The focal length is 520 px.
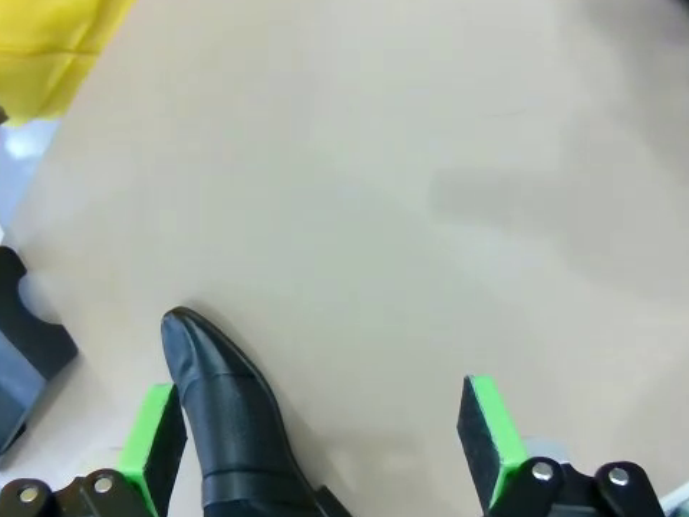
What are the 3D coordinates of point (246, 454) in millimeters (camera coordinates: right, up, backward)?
(-75, -154, -382)

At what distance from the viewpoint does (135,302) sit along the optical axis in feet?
1.536

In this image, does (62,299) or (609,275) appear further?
(62,299)

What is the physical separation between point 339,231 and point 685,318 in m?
0.248

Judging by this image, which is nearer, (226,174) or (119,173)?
(226,174)

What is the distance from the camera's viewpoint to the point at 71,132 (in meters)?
0.462

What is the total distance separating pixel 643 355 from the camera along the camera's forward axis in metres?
0.303

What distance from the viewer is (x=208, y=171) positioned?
0.404 metres

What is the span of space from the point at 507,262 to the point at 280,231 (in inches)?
6.60

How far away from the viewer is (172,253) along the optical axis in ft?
1.432

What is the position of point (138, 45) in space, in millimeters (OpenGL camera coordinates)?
(-180, 188, -408)

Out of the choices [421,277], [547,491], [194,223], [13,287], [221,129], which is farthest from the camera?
[13,287]

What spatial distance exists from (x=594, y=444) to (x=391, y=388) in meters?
0.158

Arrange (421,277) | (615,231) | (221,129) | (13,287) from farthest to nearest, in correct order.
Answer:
(13,287), (221,129), (421,277), (615,231)

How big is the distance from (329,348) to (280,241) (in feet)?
0.292

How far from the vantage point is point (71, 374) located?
539 millimetres

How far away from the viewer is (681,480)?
303mm

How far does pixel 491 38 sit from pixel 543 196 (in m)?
0.105

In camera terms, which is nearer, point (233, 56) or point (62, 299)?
point (233, 56)

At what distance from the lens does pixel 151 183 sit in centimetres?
43.1

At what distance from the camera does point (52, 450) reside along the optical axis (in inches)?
23.63

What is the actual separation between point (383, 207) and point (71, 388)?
440mm

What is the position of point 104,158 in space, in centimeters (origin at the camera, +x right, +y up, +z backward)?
(-22.7, 9.4, -45.0)
